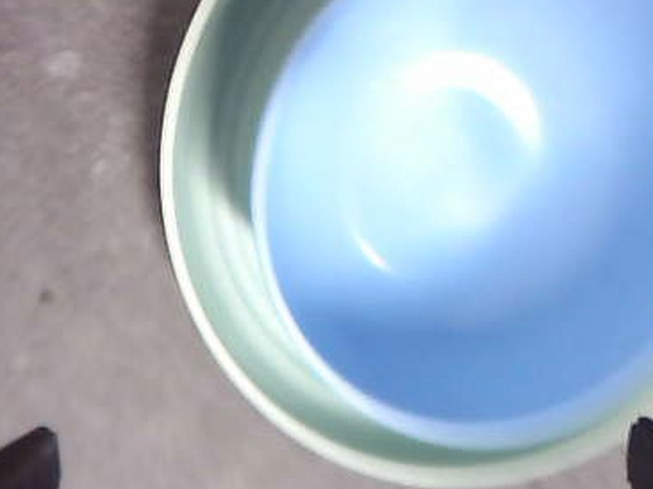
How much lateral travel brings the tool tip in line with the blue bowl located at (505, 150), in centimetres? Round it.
right by 5
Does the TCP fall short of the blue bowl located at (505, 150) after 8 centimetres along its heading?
yep
